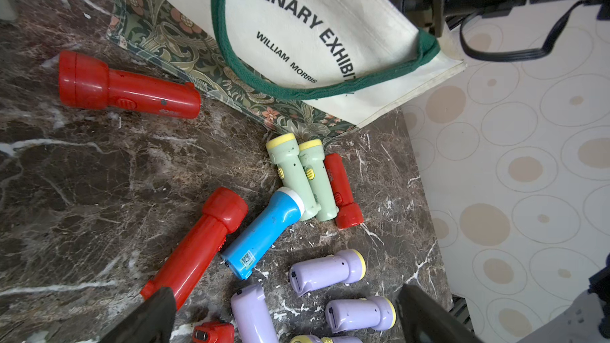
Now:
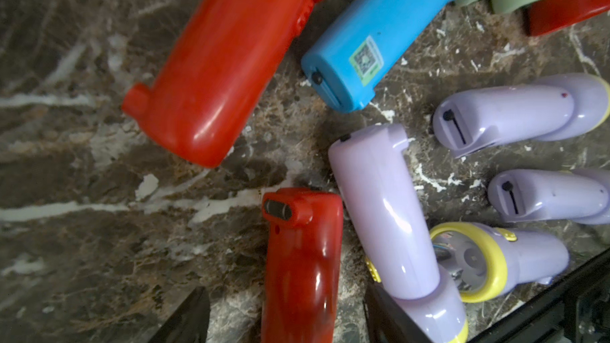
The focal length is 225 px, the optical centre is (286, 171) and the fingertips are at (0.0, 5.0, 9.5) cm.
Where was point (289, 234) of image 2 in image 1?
out of view
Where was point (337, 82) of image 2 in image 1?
[234, 269]
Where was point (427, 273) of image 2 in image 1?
out of view
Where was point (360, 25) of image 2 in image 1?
[244, 246]
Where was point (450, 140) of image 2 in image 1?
[295, 287]
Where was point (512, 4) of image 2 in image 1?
[321, 219]
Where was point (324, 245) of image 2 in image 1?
out of view
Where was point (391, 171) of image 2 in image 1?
[257, 312]
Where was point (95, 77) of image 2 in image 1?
[121, 271]
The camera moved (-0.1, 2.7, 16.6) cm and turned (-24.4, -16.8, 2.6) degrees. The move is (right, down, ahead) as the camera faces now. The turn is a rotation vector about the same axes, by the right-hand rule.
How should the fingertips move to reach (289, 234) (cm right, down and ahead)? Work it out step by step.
Match in image 1: out of view, so can't triangulate
Depth ≈ 10.1 cm
Right of the camera ≈ 0.2 cm
Down from the camera ≈ 2.6 cm
Offset = (right, down, depth) - fingertips = (0.2, 2.6, 10.1) - (0.0, 5.0, 9.5) = (0.2, -2.4, 0.6) cm
If I closed now, would that point be between the fingertips? no
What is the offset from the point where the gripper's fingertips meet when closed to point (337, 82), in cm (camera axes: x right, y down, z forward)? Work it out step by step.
Match in image 1: (234, 269)
Lens distortion: small, but non-square pixels can throw off triangulation
Depth ≈ 10.5 cm
Right of the camera ≈ 2.4 cm
Down from the camera ≈ -3.9 cm
Offset = (right, down, depth) - fingertips = (2.4, -3.9, 10.5) - (0.0, 5.0, 9.5) = (2.4, -8.9, 1.0) cm
If I closed now, would that point be between the fingertips? no
